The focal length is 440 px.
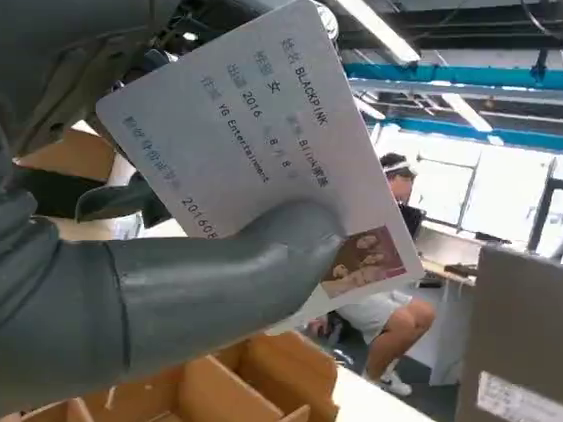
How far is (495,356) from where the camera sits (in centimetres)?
29.1

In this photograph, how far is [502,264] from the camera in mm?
281

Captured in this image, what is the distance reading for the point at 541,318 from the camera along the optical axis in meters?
0.266

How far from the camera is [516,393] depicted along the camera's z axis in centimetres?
28.3

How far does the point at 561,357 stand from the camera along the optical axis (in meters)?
0.260

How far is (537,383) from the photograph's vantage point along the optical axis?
27.2cm

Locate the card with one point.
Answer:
(259, 149)

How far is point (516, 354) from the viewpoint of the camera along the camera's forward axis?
0.919 ft
